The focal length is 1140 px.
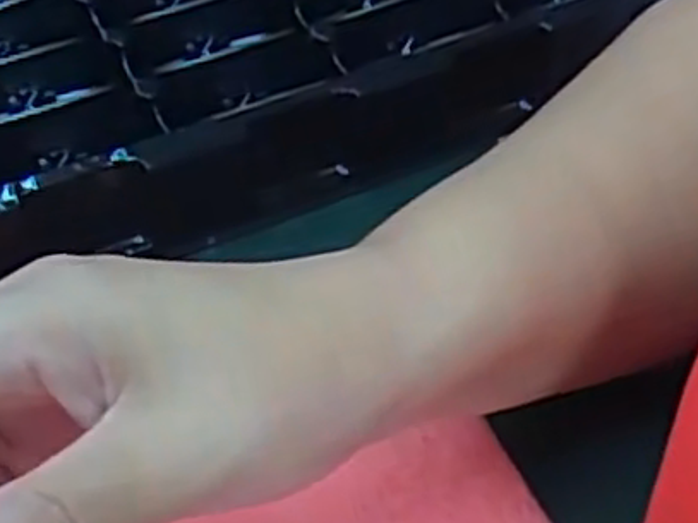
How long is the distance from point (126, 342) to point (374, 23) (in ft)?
0.851

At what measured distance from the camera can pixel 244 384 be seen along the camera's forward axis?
0.227m

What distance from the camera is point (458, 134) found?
44.4 cm

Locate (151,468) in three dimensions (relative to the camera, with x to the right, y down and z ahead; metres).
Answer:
(-0.038, 0.040, 0.215)

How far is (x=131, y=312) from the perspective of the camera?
224 millimetres

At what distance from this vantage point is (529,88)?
44.9 cm

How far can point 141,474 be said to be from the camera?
0.214 m

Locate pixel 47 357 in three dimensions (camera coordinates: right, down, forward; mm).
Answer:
(-60, 19, 221)

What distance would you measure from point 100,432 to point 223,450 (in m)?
0.025

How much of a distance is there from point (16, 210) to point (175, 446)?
0.171m

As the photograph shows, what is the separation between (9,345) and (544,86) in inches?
11.21

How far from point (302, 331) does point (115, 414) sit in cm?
4.3

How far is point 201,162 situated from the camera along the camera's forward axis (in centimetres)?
39.5

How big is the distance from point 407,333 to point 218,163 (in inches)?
6.56

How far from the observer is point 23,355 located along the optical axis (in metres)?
0.220

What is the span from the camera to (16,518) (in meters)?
0.204

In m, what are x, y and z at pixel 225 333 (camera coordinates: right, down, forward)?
(-0.025, 0.015, 0.228)

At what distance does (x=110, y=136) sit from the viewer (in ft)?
1.362
